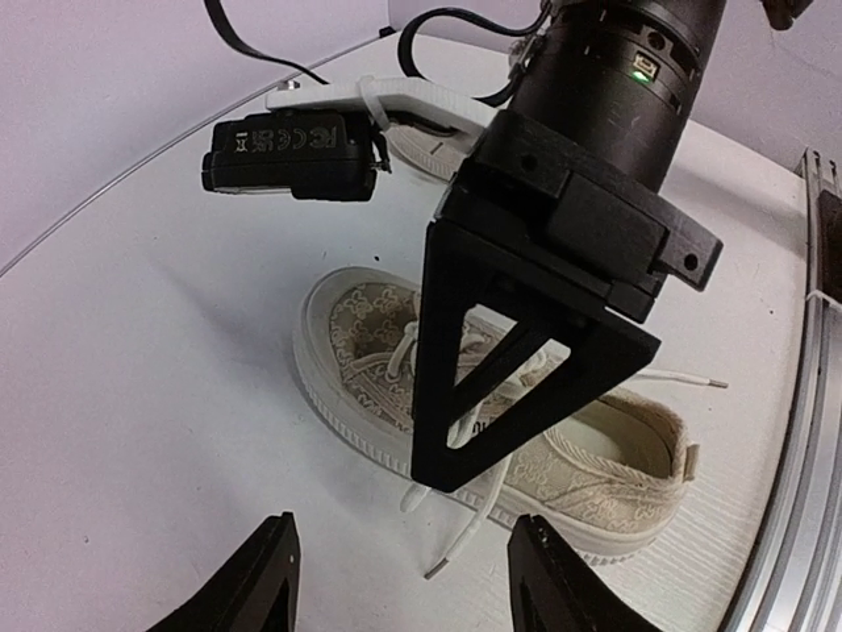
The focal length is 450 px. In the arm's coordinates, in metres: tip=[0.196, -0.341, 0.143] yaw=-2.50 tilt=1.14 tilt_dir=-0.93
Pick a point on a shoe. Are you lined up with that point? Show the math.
Shoe: pixel (607, 474)
Where the gripper would land, going straight down: (417, 583)
Offset right in the picture ≈ 0.079 m
Offset up in the picture ≈ 0.032 m
Picture right, in the arm's axes = (cos(yaw), sin(yaw)) = (cos(-2.50), sin(-2.50)) = (-0.801, -0.598)
Picture up, in the arm's axes = (-sin(yaw), cos(yaw)) = (0.598, -0.801)
Move = offset right · picture right + offset up · picture up = 0.079 · (-0.801, -0.598) + 0.032 · (0.598, -0.801) = (-0.044, -0.073) m
New position = tip + move = (0.196, -0.341) + (-0.044, -0.073) = (0.152, -0.414) m
Length of the move = √((-0.044)² + (-0.073)²) = 0.085 m
Lined up (within 0.02 m)? 0.085 ≥ 0.02, so no
